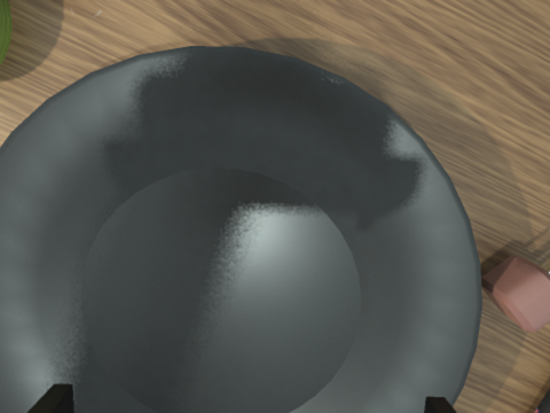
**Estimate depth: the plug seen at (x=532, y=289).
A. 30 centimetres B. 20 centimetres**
B

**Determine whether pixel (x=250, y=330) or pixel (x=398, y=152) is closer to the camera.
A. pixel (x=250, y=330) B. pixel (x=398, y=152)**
B

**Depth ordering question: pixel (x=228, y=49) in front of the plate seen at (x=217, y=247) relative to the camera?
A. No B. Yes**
B

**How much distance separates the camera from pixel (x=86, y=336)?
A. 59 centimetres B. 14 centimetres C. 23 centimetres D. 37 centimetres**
C

